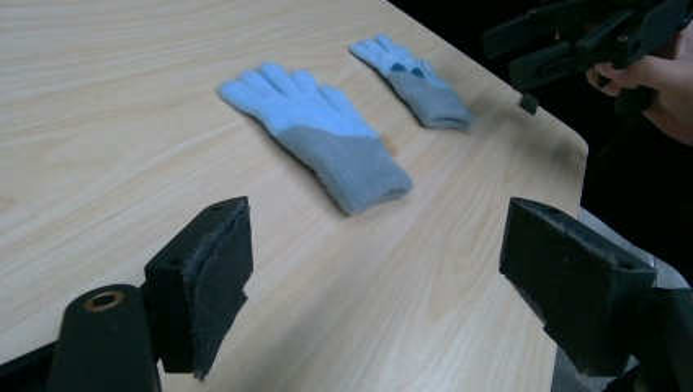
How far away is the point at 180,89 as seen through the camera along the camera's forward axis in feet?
0.71

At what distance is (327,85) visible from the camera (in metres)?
0.28

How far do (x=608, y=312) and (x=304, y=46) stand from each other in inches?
11.76

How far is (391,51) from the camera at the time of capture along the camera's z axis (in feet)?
1.14

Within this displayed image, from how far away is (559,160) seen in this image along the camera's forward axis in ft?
1.16

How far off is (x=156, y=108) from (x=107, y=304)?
6.54 inches

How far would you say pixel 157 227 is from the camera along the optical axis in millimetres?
157

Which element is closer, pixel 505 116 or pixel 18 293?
pixel 18 293

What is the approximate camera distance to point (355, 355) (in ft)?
0.51

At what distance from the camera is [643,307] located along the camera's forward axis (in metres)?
0.06

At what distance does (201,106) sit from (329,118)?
79mm

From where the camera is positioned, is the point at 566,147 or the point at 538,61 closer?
the point at 538,61

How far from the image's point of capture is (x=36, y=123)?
0.17 metres

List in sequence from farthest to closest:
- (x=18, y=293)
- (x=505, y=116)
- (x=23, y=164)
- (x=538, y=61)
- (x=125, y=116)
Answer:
1. (x=505, y=116)
2. (x=538, y=61)
3. (x=125, y=116)
4. (x=23, y=164)
5. (x=18, y=293)

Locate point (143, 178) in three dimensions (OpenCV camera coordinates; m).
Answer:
(-0.098, -0.008, 0.170)

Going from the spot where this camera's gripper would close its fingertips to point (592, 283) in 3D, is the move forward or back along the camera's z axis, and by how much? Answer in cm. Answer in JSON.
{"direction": "back", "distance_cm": 4.6}

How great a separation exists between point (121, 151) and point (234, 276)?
4.99 inches

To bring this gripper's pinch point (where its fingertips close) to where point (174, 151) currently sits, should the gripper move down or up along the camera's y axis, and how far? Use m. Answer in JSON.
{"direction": "up", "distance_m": 0.031}

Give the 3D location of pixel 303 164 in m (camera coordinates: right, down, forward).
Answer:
(-0.026, -0.020, 0.216)

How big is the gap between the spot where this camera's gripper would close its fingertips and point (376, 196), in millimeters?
88

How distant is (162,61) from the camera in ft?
0.74

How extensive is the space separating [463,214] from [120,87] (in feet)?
0.74

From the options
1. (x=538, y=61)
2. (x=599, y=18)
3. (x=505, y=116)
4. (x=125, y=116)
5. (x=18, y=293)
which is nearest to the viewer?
(x=18, y=293)

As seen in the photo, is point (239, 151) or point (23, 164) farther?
point (239, 151)

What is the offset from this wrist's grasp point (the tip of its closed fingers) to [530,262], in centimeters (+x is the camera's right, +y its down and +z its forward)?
(3.4, 0.8, -2.9)

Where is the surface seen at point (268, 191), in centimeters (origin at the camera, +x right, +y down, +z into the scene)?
(-4.2, -0.2, 19.3)
